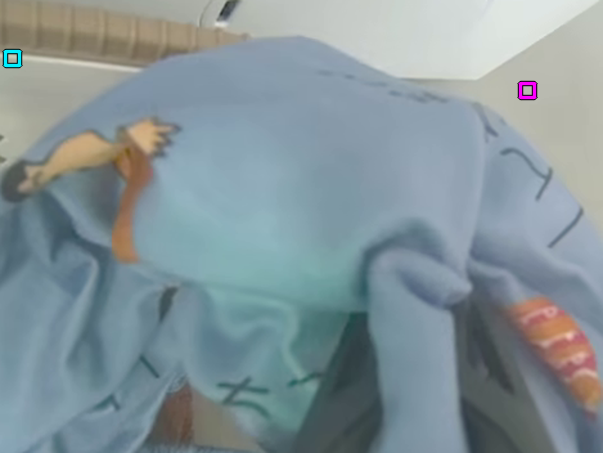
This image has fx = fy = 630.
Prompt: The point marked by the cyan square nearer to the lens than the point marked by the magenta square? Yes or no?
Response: yes

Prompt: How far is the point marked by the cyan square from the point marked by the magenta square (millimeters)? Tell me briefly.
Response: I'd say 334 mm.

